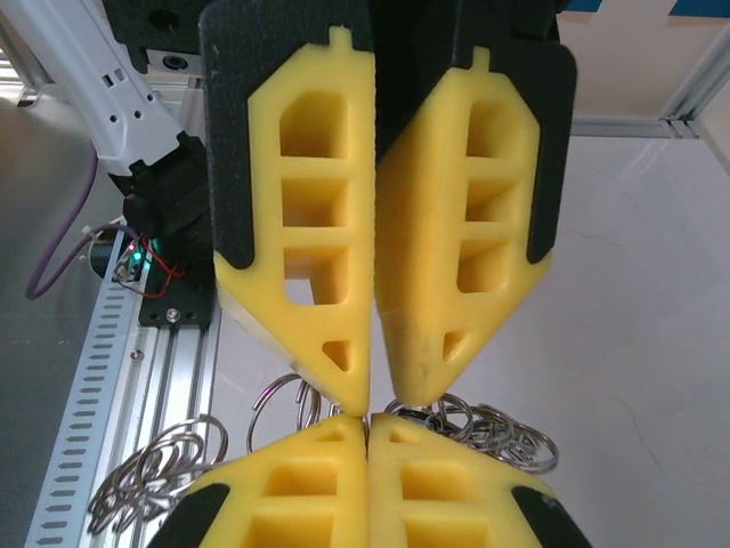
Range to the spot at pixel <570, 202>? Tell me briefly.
It's 59.7 cm away.
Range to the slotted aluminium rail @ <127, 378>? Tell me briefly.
It's 42.4 cm away.
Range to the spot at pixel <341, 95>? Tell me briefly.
It's 7.2 cm away.
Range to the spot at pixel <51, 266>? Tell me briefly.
It's 48.1 cm away.
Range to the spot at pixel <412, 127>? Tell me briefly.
It's 9.2 cm away.
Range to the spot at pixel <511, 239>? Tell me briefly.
It's 8.6 cm away.
